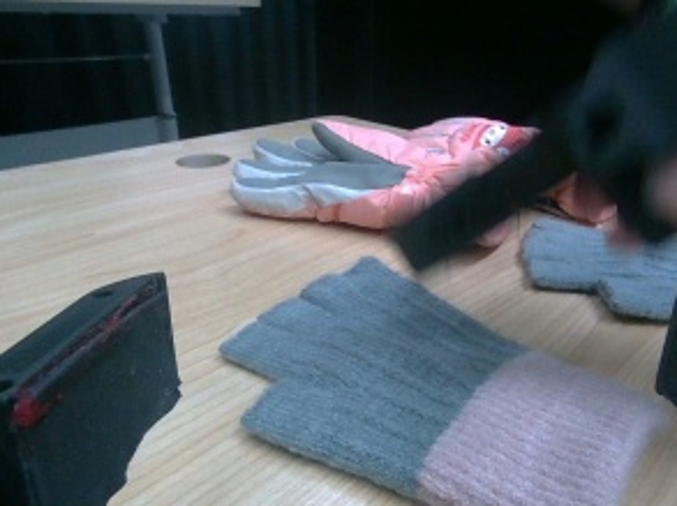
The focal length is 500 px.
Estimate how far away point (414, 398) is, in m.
0.18
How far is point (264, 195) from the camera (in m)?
0.34
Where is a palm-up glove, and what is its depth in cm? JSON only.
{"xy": [363, 176], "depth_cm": 32.5}
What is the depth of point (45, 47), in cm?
101.1
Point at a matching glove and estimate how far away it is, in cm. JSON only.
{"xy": [407, 398], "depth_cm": 17.8}
